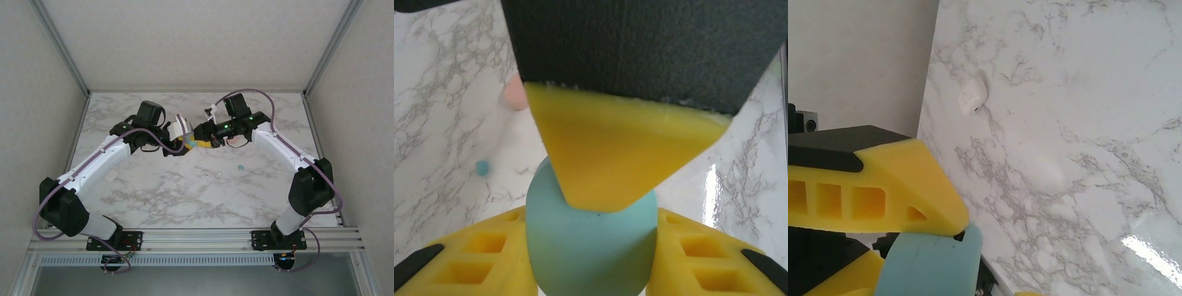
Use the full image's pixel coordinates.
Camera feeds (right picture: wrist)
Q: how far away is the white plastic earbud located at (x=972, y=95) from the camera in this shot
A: 0.452 m
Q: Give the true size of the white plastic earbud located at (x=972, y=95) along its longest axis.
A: 0.053 m
